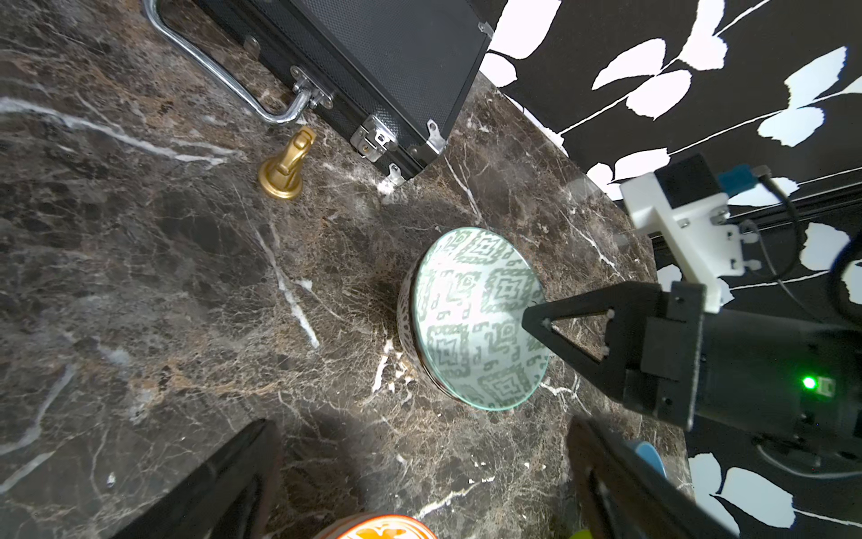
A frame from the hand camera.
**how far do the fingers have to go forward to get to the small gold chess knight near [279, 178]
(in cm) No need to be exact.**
Approx. 13 centimetres

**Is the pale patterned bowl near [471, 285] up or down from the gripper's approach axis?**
Down

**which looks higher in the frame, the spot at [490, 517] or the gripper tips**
The gripper tips

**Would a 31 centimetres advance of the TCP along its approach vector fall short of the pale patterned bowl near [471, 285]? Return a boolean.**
False

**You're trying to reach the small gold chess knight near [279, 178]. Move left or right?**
Left

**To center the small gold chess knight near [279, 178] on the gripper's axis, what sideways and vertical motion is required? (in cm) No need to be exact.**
Left by 9 centimetres, then up by 4 centimetres

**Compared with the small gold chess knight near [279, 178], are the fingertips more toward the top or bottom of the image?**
Bottom

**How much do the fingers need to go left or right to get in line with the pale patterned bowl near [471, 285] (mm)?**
Right by 40 millimetres

